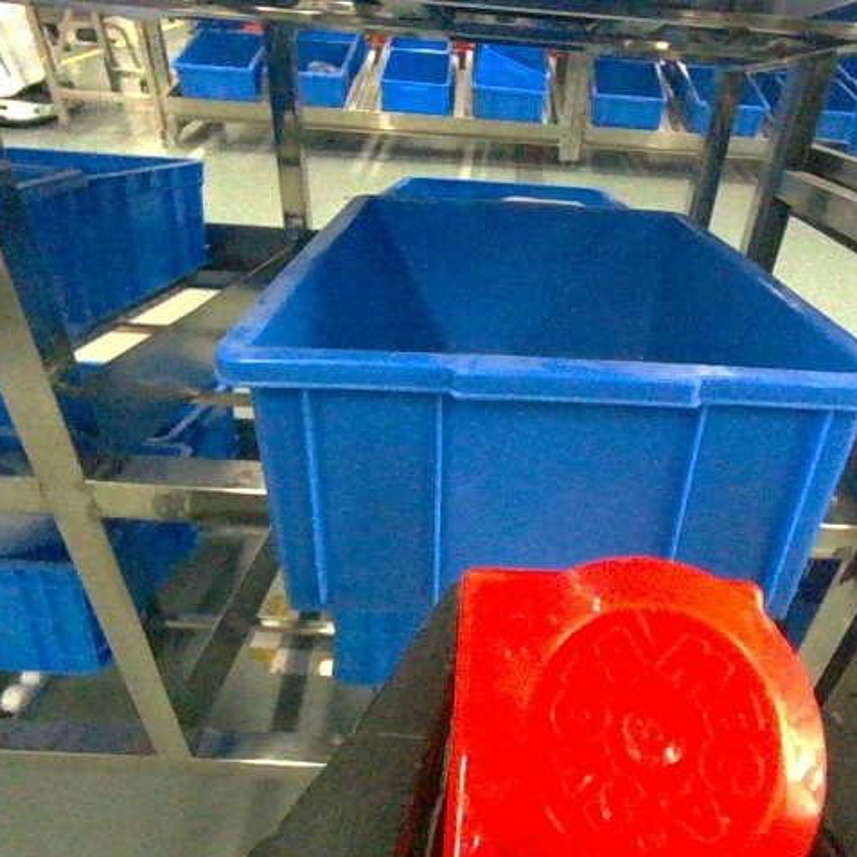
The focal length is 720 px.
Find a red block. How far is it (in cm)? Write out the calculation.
Pixel: (636, 719)
Edge pixels: (455, 710), (818, 710)
Apparent size = 818 - 455 = 363 px
Physical size ≈ 3.4 cm
Depth = focal length × physical size / apparent size = 720 × 3.4 / 363 = 6.7 cm
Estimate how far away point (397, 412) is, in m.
0.357
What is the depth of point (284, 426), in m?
0.362
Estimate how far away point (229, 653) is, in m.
0.962
